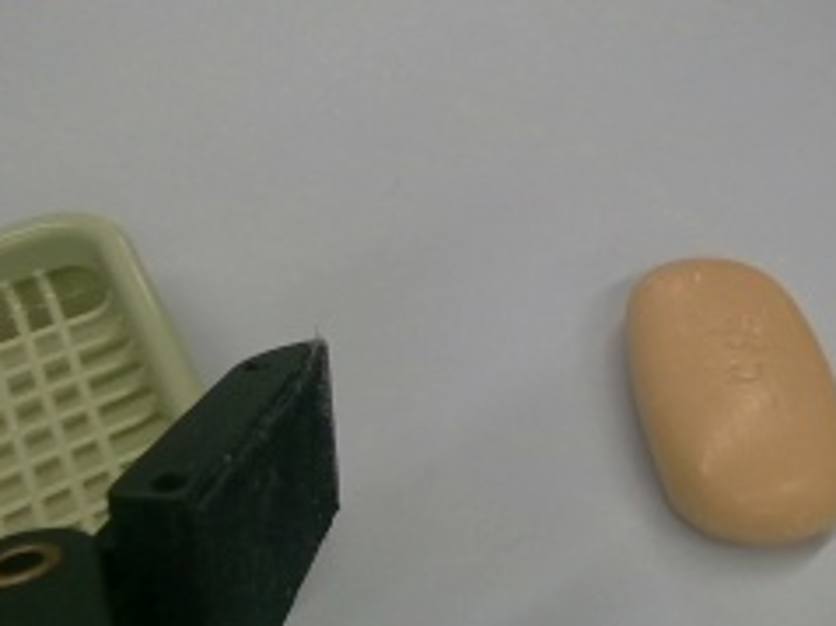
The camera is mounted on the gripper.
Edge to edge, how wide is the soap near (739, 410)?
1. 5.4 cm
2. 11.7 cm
1
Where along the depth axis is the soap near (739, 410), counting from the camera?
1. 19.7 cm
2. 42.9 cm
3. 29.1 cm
1
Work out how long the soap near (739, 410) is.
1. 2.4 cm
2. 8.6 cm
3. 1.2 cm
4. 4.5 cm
2
